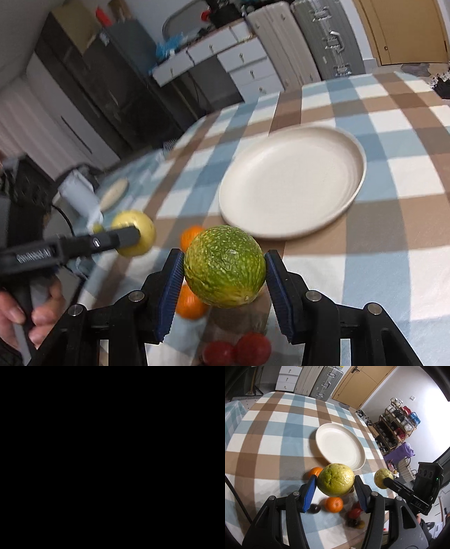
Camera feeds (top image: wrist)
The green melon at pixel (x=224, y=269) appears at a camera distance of 3.9 in.
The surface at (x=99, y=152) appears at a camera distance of 131.1 in.
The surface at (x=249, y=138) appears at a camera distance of 17.6 in.
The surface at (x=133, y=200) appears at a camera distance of 30.1 in.
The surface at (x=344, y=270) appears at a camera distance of 6.6 in.
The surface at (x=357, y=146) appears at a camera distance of 9.4 in.
